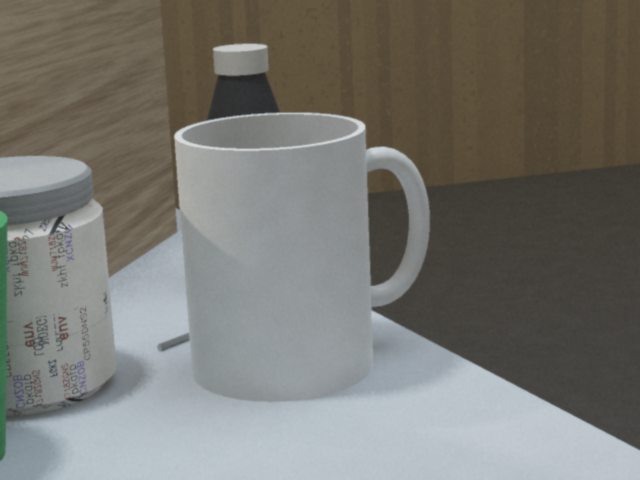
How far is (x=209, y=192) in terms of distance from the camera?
0.564m

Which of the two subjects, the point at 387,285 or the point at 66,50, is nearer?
the point at 387,285

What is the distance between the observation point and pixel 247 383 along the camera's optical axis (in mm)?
581

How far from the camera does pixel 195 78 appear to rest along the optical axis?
4.316 m

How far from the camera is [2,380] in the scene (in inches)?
20.69

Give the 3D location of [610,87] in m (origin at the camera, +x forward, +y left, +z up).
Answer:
(4.734, -1.045, 0.548)

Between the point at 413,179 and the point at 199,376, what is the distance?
136 millimetres

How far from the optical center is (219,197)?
1.842ft

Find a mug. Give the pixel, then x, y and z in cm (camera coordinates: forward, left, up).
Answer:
(285,252), at (56.3, 1.5, -0.5)

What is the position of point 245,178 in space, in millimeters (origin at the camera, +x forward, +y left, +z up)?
(554, 31, 26)

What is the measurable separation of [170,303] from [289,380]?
0.160 metres

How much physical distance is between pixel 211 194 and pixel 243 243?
0.025 meters

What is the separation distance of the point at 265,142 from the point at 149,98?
0.202 metres

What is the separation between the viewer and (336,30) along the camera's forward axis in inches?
173.41

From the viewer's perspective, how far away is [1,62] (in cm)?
65.0

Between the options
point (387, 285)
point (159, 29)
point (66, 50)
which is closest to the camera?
point (387, 285)

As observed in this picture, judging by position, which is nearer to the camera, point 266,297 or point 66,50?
point 266,297

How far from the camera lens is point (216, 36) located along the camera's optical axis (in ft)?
14.107
